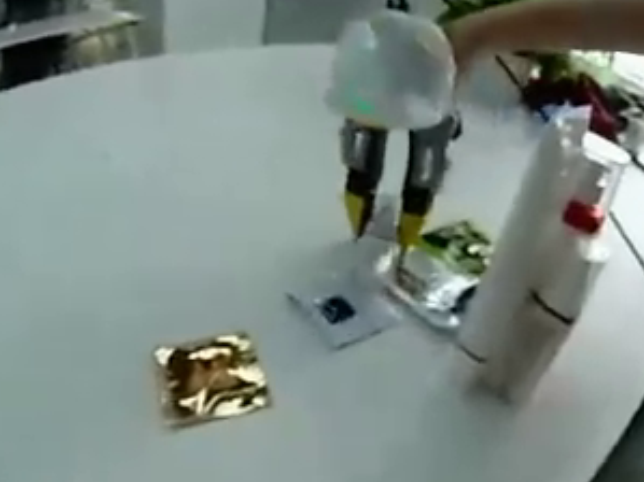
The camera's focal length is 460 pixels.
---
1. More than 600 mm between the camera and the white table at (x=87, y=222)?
Nope
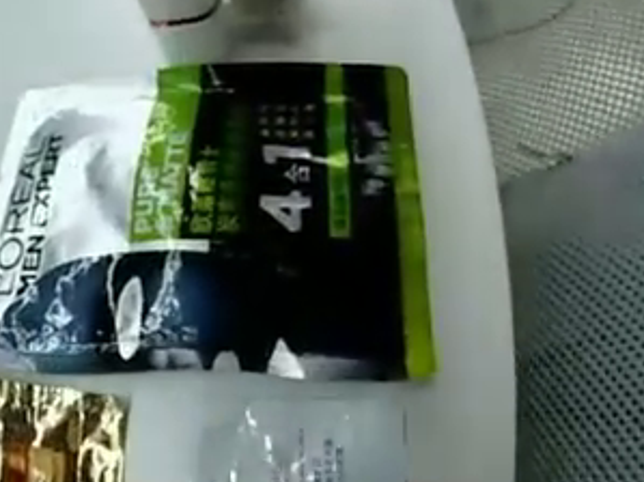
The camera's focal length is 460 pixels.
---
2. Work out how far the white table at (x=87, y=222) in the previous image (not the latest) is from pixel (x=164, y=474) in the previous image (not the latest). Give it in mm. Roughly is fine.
272 mm
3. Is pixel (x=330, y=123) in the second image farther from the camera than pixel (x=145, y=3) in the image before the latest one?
Nope
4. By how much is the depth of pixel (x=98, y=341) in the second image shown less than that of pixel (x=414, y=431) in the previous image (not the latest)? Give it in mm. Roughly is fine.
121 mm
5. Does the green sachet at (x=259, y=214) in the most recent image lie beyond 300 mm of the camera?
Nope
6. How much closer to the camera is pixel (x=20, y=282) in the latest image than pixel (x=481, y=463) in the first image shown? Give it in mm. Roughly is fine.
100 mm
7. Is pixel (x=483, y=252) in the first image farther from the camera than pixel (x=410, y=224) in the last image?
Yep
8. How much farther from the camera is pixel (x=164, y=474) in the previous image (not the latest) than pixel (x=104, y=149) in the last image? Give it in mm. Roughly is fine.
52 mm
